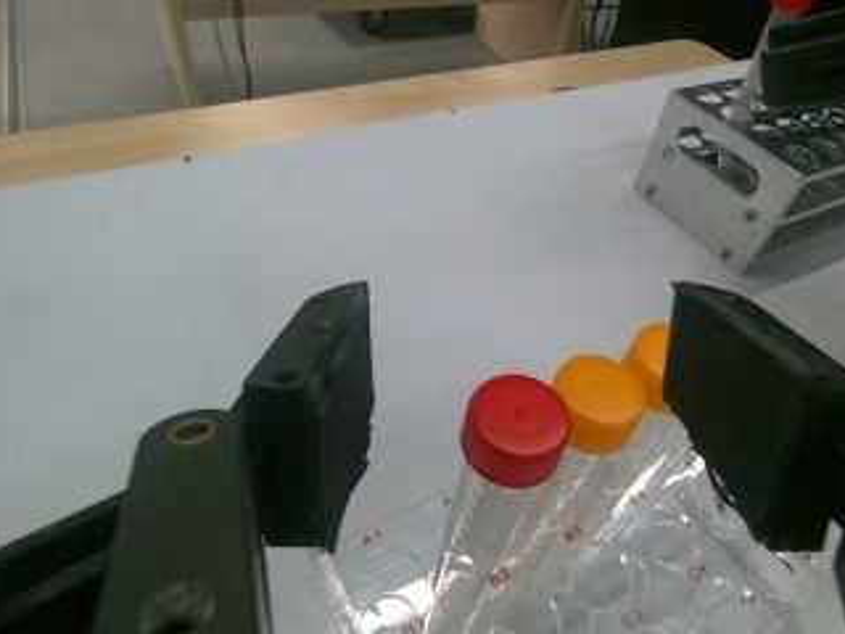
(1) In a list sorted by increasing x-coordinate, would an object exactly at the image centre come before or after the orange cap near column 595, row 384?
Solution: before
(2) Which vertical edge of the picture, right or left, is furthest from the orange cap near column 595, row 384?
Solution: left
